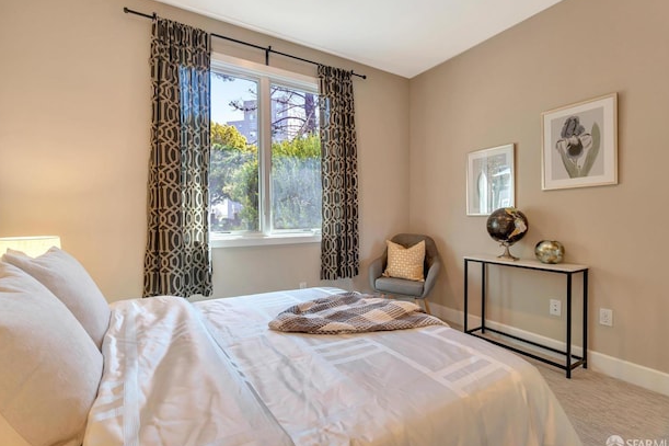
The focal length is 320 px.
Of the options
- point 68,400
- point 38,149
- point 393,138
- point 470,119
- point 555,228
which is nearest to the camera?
point 68,400

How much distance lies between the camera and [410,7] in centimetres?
260

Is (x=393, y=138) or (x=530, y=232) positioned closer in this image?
(x=530, y=232)

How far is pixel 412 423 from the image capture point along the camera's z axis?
841 millimetres

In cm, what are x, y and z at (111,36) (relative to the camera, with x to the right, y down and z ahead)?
(-168, -140, 234)

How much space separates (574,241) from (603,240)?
0.19 meters

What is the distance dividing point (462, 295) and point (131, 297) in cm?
312

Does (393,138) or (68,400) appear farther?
(393,138)

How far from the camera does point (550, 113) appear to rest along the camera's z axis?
8.67 feet

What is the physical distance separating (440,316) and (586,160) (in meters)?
2.09

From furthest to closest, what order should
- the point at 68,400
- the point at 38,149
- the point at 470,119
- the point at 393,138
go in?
1. the point at 393,138
2. the point at 470,119
3. the point at 38,149
4. the point at 68,400

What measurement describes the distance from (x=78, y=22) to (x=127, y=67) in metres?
0.38

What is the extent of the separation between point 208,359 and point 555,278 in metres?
2.74

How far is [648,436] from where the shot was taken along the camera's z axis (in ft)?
5.57

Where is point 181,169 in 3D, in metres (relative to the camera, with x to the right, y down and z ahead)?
(-1.24, -0.43, 2.54)

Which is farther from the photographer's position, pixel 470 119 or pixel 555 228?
pixel 470 119

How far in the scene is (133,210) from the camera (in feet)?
8.02

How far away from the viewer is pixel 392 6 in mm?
2586

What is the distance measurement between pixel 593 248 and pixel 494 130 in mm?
1327

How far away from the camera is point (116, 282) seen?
2402mm

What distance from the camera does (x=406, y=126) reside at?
157 inches

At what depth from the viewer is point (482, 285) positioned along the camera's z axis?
3.15 metres

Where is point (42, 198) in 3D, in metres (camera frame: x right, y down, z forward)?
(-2.02, -0.17, 2.16)
